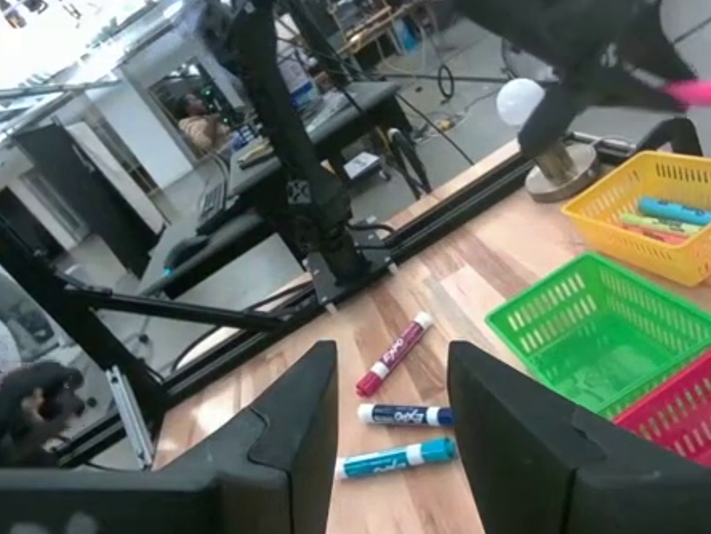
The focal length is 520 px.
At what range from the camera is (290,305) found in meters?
0.791

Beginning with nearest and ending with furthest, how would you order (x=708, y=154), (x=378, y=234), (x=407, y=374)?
1. (x=407, y=374)
2. (x=378, y=234)
3. (x=708, y=154)

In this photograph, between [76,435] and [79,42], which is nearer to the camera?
[76,435]

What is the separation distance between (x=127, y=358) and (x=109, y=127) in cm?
403.5

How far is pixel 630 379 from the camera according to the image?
39.6 centimetres

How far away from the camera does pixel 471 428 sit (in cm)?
9.0

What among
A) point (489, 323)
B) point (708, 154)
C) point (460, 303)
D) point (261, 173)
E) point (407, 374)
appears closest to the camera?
point (489, 323)

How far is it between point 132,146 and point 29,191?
853 mm

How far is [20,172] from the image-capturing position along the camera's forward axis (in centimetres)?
388.1

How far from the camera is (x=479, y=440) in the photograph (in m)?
0.087

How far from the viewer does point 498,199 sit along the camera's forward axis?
74.9 cm

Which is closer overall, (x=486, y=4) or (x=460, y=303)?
(x=486, y=4)

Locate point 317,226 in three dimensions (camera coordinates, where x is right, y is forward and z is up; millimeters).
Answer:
(-52, 715, 55)

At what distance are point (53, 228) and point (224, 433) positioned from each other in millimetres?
4626

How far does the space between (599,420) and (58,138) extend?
439.6cm

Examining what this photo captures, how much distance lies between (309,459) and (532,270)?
547 mm

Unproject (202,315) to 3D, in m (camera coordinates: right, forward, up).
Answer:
(-0.216, 0.727, -0.068)

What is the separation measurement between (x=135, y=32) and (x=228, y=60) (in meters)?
4.346

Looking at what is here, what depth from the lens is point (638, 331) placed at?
0.425m

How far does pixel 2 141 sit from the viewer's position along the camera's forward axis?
381.2 centimetres

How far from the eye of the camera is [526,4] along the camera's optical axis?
38.8cm

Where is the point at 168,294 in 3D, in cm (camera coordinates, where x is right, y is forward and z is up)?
(-42.2, 116.2, -6.2)

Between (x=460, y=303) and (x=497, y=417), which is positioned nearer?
(x=497, y=417)
